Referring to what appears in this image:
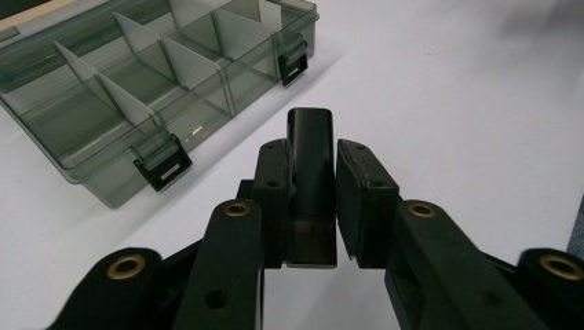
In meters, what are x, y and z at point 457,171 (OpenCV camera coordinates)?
(0.098, 0.004, 0.173)

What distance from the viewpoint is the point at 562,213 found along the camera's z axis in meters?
0.15

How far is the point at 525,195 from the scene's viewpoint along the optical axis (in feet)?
0.53

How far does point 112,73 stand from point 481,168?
0.23 metres

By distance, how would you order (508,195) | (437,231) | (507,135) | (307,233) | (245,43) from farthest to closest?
1. (245,43)
2. (507,135)
3. (508,195)
4. (307,233)
5. (437,231)

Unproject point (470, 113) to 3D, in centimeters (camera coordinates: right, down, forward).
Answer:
(12.3, -3.5, 20.2)

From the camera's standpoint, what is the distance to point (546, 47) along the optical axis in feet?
0.80

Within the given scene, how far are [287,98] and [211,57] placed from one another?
0.257 ft

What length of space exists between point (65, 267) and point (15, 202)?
0.07 m

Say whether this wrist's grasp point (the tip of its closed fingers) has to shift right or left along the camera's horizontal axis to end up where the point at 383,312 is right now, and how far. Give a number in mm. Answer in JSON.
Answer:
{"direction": "right", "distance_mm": 30}

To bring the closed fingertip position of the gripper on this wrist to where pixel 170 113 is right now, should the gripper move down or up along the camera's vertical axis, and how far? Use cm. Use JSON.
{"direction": "up", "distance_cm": 3.5}

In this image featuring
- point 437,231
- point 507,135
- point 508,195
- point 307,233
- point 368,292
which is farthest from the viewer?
point 507,135

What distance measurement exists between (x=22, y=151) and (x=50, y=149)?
0.09m

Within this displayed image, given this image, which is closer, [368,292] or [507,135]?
[368,292]

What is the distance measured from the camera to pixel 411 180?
0.17 metres

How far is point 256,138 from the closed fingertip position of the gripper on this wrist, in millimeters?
95

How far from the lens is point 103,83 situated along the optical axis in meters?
0.19

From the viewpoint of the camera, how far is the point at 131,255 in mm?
62

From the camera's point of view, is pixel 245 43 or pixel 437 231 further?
pixel 245 43

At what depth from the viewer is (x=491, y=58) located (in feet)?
0.78

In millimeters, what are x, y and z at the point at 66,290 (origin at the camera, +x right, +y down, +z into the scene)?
(-108, 61, 142)

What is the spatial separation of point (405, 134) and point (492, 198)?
6.1 cm

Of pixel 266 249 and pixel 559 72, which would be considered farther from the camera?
pixel 559 72

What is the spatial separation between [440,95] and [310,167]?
0.17 m

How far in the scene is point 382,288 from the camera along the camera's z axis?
0.14 meters

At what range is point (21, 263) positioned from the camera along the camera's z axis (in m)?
0.15

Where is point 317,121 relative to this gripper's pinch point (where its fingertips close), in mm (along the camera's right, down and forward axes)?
(-2, -21, -10)
